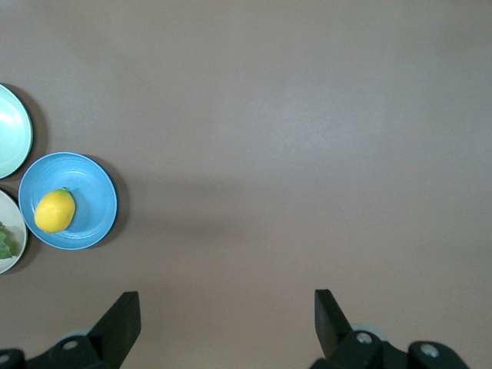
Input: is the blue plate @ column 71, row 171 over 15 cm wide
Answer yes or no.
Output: Yes.
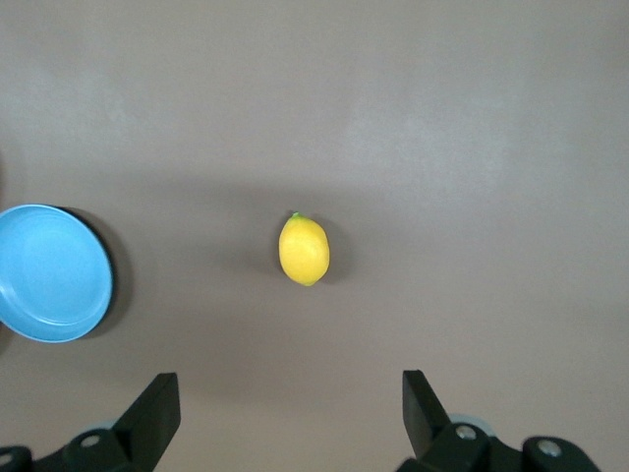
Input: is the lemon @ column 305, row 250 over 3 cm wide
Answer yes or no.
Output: Yes.
